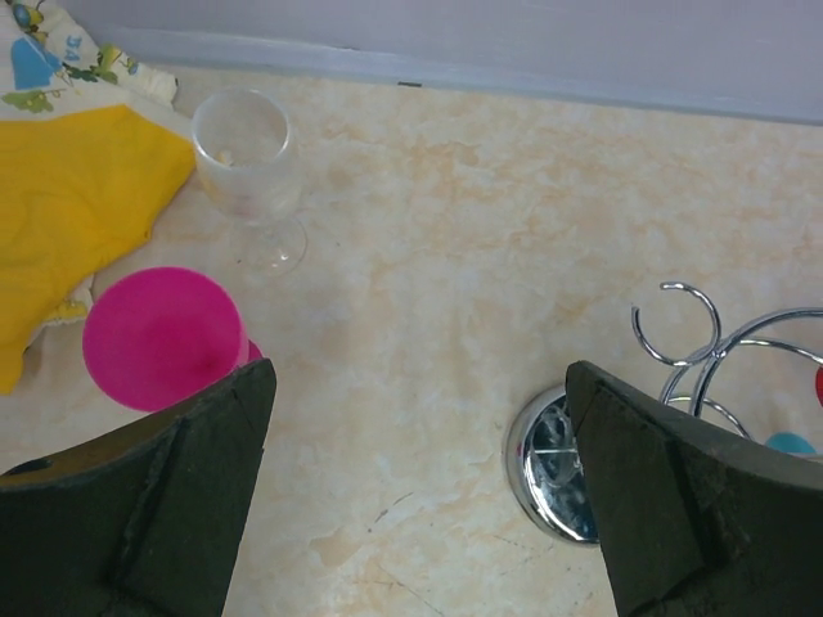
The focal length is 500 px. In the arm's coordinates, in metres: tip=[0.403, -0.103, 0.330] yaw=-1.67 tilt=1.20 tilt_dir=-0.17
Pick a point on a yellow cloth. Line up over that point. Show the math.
Yellow cloth: at (86, 176)
Spot straight below the gripper: (361, 442)
Offset right in the picture ~ -0.239 m
Offset up in the picture ~ 0.203 m
Picture right, in the arm's axes = (cos(yaw), sin(yaw)) = (cos(-1.67), sin(-1.67)) = (-0.099, -0.995)
Picture up, in the arm's axes = (-sin(yaw), cos(yaw)) = (0.995, -0.099)
Move = offset right * picture right + offset up * picture up = -0.239 * (-0.099, -0.995) + 0.203 * (0.995, -0.099) = (0.226, 0.218) m
New position = tip + move = (0.403, -0.103) + (0.226, 0.218) = (0.629, 0.115) m
Distance to move = sqrt(0.226**2 + 0.218**2) = 0.314 m
Lined up before moving (within 0.02 m)? 0.314 >= 0.02, so no
